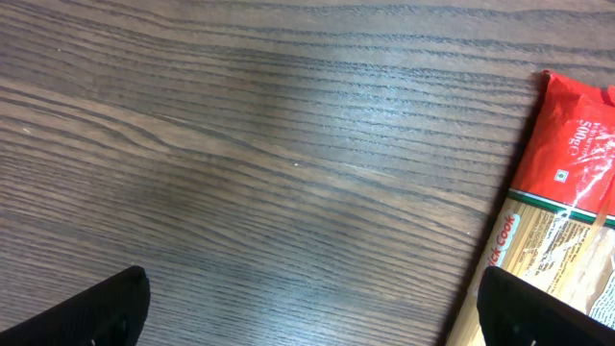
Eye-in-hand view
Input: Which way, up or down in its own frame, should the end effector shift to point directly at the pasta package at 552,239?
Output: down
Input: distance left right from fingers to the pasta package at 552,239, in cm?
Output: 13.1 cm to the right
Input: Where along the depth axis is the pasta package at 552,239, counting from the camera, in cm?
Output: 16.6 cm
